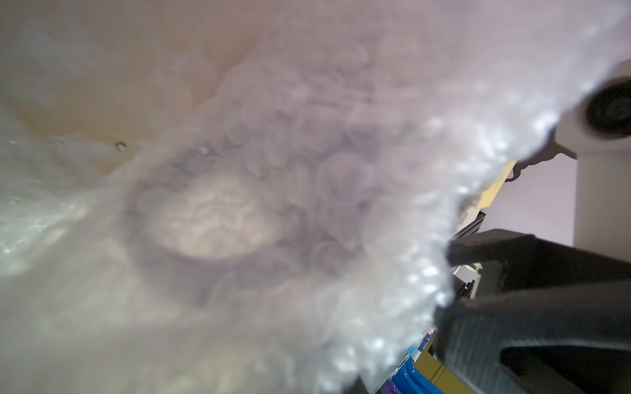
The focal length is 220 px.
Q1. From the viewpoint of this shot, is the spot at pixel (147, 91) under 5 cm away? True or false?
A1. false

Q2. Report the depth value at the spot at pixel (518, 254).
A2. 10.6 cm

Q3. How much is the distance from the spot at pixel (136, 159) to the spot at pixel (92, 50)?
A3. 3.7 cm

